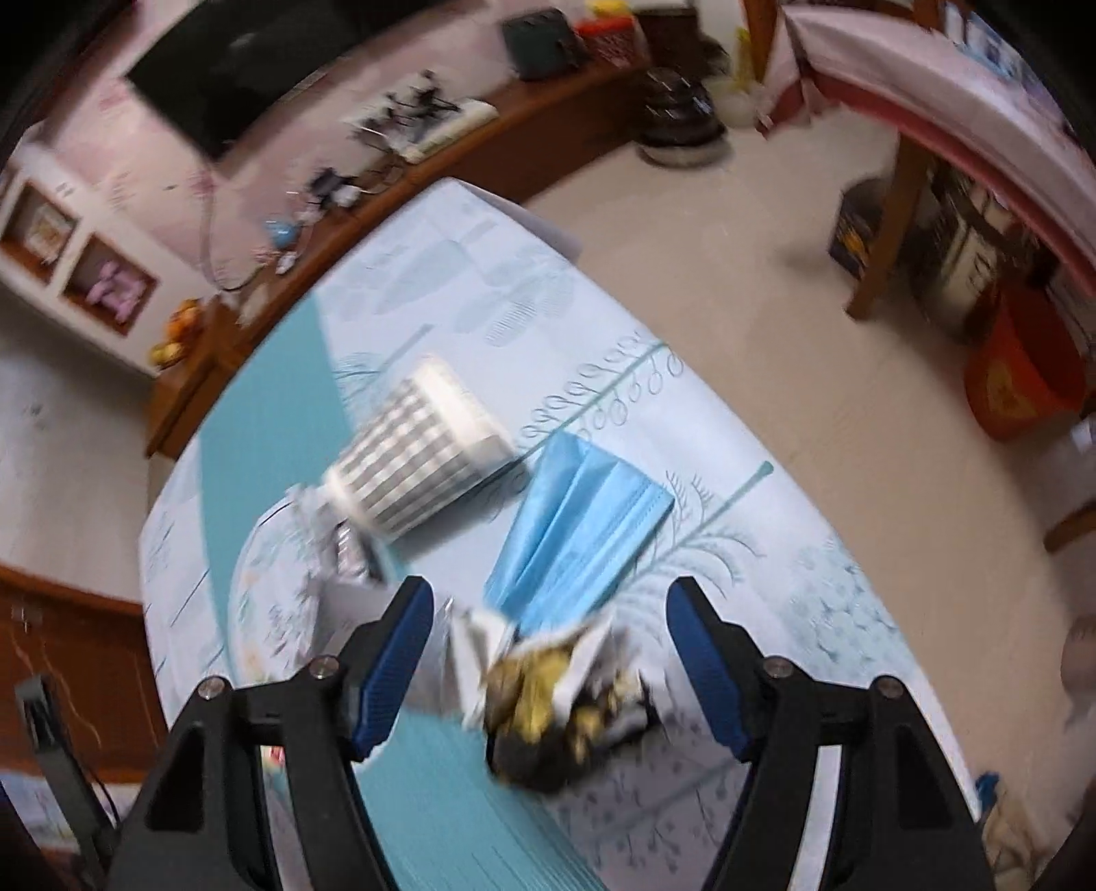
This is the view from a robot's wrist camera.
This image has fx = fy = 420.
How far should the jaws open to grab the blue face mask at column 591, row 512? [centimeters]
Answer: 5.3 cm
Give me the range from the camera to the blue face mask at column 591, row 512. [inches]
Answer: 7.2 in
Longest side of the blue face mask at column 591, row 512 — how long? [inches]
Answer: 3.4 in
